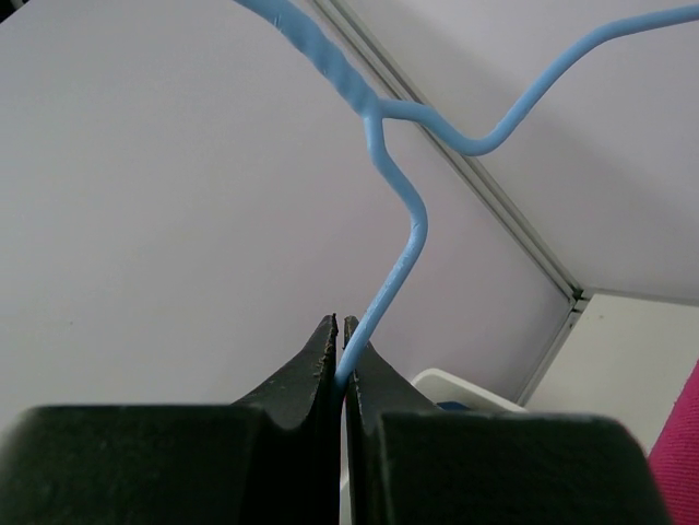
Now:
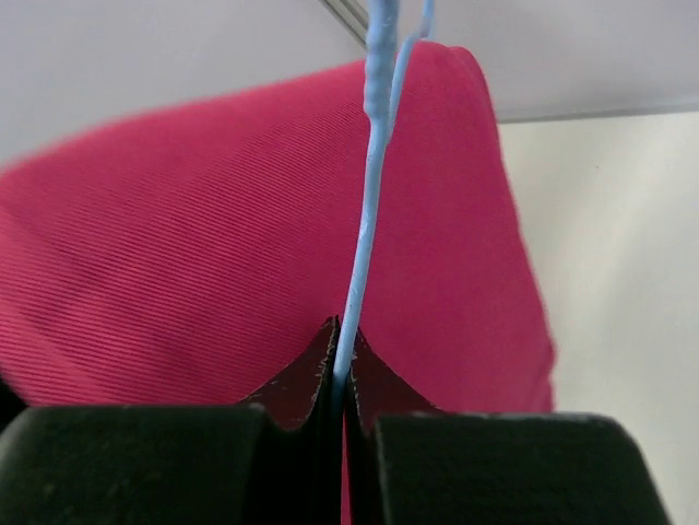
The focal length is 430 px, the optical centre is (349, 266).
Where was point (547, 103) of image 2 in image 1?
[685, 286]
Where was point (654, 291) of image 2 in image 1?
out of view
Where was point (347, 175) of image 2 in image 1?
hidden
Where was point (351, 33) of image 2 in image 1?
[481, 200]
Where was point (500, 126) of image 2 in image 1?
[626, 298]
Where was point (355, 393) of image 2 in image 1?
on the gripper
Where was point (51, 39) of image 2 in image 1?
[237, 199]
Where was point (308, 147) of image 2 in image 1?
hidden
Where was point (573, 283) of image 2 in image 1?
out of view
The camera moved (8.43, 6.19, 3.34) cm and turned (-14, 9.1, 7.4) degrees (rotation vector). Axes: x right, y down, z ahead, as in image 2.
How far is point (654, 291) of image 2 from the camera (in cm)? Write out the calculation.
In image 1: out of view, so can't triangulate
Estimated depth ≈ 47.1 cm
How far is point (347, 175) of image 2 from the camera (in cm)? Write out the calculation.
In image 1: hidden, so can't triangulate
Estimated depth ≈ 16.4 cm
